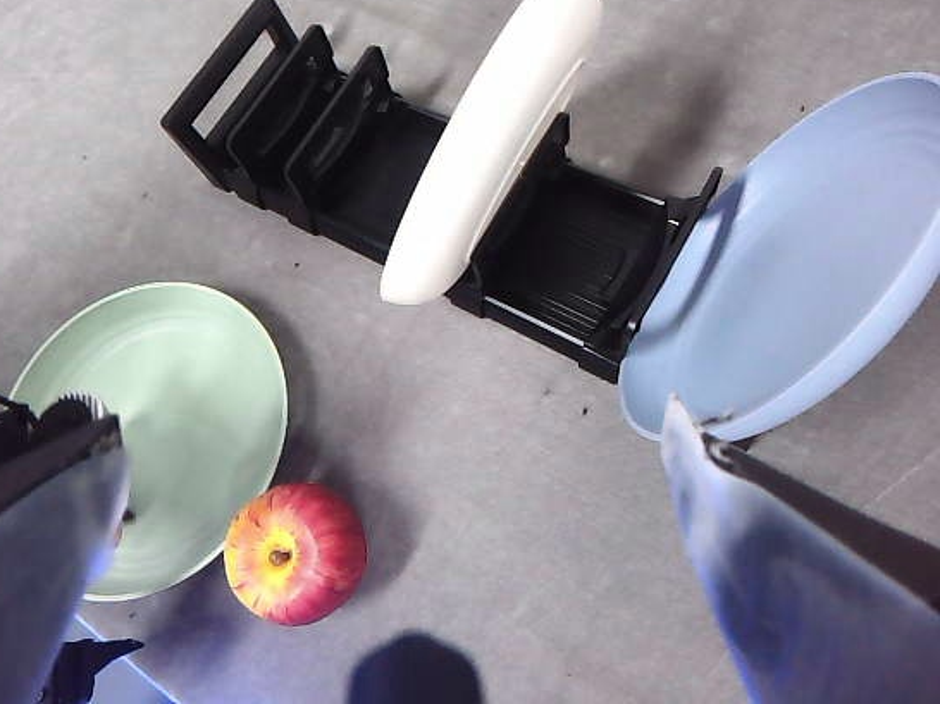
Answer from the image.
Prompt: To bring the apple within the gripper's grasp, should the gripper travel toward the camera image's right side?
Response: no

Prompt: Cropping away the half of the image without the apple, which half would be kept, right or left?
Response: left

